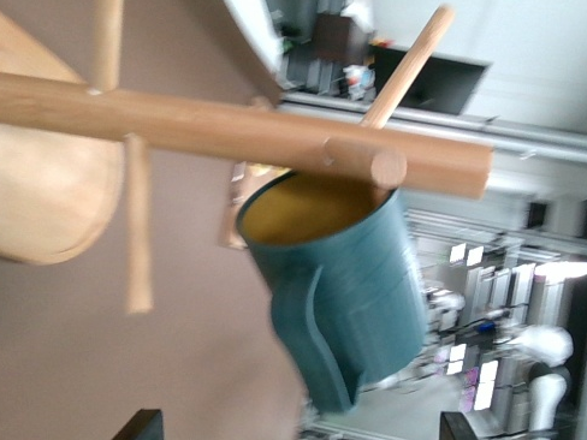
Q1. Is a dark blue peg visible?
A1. No

